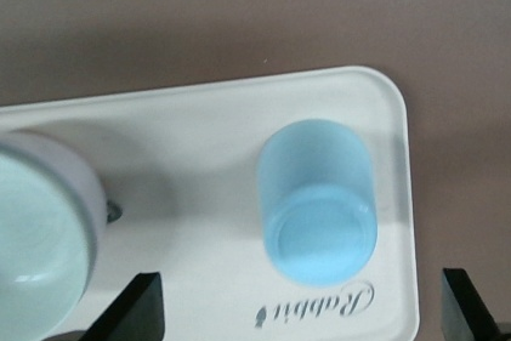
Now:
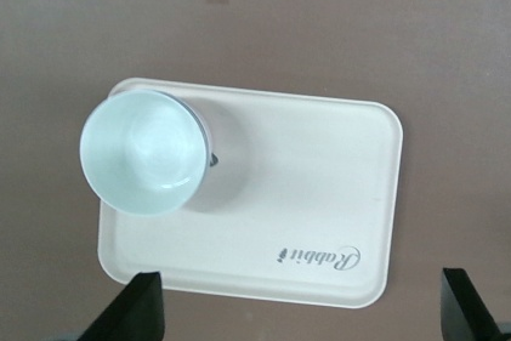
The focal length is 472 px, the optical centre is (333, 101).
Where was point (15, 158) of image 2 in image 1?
out of view
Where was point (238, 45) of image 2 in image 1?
[98, 18]
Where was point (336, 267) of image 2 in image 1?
[343, 313]
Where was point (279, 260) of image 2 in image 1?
[259, 324]
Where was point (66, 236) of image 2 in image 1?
out of view
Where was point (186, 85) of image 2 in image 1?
[28, 107]
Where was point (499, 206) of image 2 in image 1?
out of view
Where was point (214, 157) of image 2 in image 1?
[113, 207]
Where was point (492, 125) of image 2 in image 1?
out of view
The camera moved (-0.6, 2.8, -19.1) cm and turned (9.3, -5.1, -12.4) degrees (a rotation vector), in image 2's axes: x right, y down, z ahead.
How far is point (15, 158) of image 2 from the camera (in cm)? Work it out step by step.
Match in image 1: out of view, so can't triangulate
Depth ≈ 49.8 cm
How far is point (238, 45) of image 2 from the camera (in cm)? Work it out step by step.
Match in image 1: (98, 18)
Lens distortion: small
With the camera's turn undone = (98, 18) rotated by (-9.3, 5.1, 12.4) degrees = (166, 55)
Parallax in x = 166 - 238 = -72 px
Pixels from centre = 166 - 333 = -167 px
Depth = (focal length * move right - pixels from centre * move ahead) / parallax = (472 * (-0.6) - (-167) * (-19.1)) / (-72) = (-283.2 - 3189.7) / (-72) = -3472.9 / (-72) = 48.2 cm
